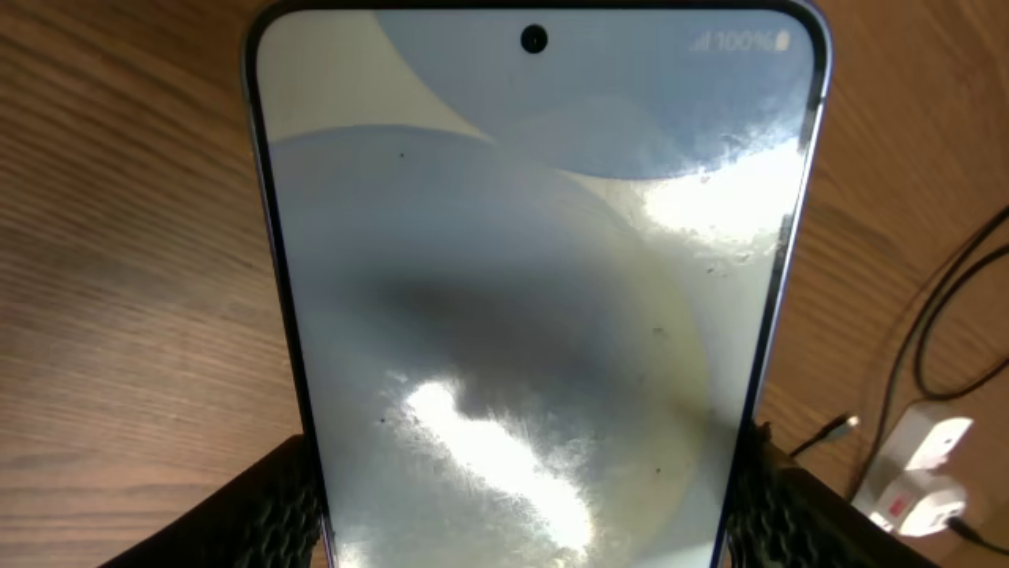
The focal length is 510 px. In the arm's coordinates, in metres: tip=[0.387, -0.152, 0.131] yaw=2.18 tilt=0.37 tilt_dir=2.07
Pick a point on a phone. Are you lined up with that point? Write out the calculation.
Phone: at (533, 160)
Going straight down, the gripper lands at: (500, 466)
Error right in the picture ≈ 0.005 m
Error up in the picture ≈ 0.056 m
Picture right, in the arm's axes = (cos(yaw), sin(yaw)) = (cos(2.18), sin(2.18)) = (-0.572, 0.820)
Picture up, in the arm's axes = (-sin(yaw), cos(yaw)) = (-0.820, -0.572)
Move = error right · picture right + error up · picture up = 0.005 · (-0.572, 0.820) + 0.056 · (-0.820, -0.572) = (-0.049, -0.028) m
Target = tip + move = (0.387, -0.152) + (-0.049, -0.028) = (0.338, -0.180) m
Length of the move = √((-0.049)² + (-0.028)²) = 0.056 m
Lined up (within 0.02 m)? 0.056 ≥ 0.02, so no
